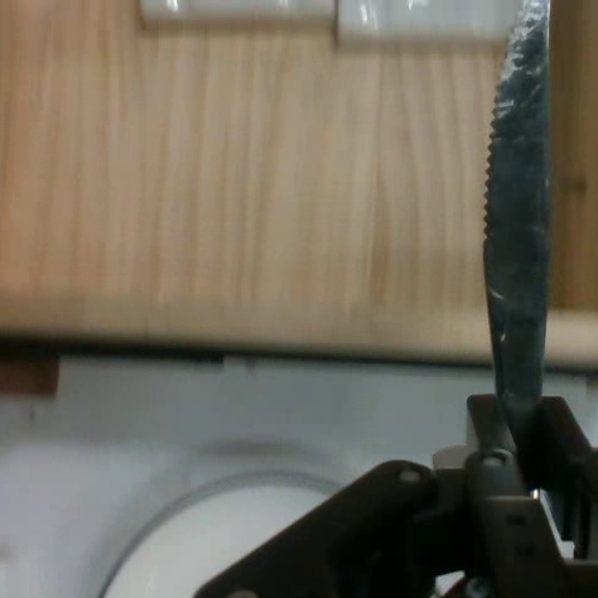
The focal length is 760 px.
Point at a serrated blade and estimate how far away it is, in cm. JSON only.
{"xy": [520, 198], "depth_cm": 16.4}
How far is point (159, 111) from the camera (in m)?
0.425
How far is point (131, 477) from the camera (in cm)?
40.0
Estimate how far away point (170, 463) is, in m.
0.400
